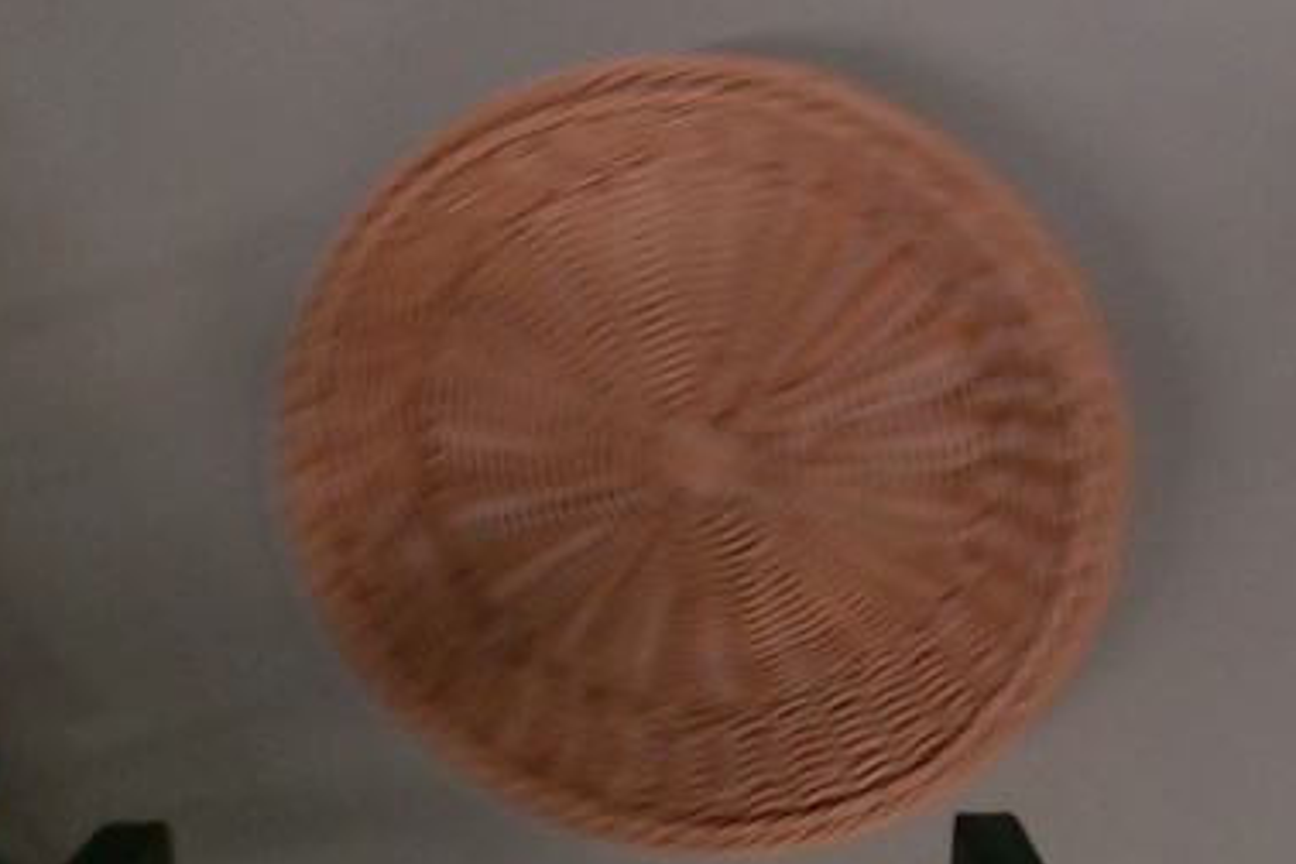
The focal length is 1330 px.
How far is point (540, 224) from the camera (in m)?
0.48
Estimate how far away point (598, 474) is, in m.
0.51
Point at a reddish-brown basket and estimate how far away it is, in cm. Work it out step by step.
Position in the image: (704, 430)
Opposite edges: (282, 452), (1126, 452)
Size in the image = 1126 − 282 = 844 px
Physical size ≈ 29.0 cm
Distance from the camera = focal length × physical size / size in the image = 1330 × 29.0 / 844 = 45.7 cm
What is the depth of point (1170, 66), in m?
0.45
